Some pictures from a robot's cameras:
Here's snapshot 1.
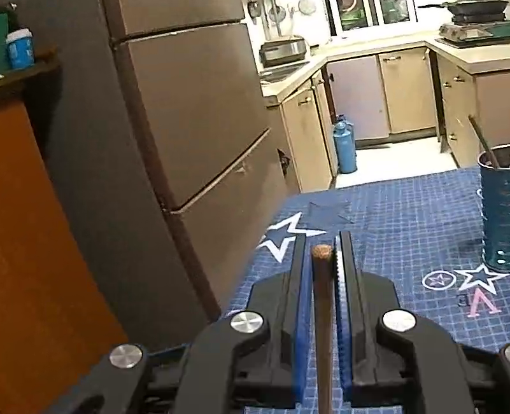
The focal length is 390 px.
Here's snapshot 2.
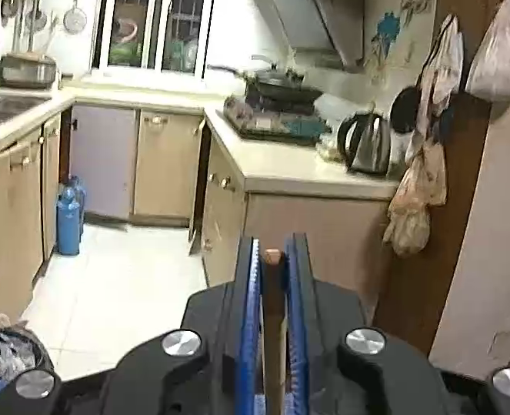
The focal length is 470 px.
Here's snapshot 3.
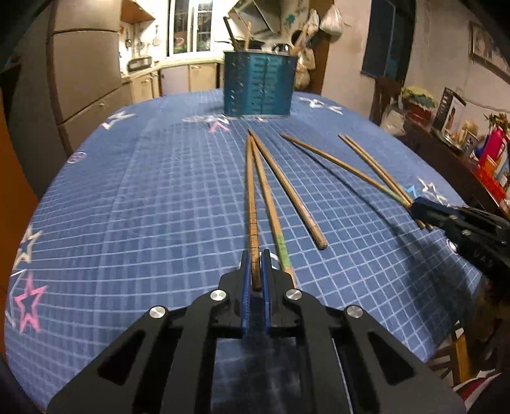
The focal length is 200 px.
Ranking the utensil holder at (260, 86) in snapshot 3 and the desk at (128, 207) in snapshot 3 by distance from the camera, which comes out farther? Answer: The utensil holder.
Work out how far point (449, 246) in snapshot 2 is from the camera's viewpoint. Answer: 1.30 m.
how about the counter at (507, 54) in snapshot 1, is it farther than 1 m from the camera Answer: Yep.
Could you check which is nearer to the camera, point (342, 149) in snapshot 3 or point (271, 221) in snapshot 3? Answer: Point (271, 221) in snapshot 3.
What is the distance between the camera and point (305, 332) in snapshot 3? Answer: 0.06 m.
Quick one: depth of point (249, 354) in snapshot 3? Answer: 0.09 m.
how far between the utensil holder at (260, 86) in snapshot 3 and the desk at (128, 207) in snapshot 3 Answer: 0.31 m.
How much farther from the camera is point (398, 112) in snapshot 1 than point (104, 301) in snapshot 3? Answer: 2.72 m.
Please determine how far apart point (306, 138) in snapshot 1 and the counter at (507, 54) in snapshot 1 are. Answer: 1.05 m.
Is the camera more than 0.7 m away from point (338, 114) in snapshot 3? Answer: Nope.
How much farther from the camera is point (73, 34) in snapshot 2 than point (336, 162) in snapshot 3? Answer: 2.60 m.
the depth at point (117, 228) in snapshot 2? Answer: 2.87 m.
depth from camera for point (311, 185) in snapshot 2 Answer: 1.43 m.
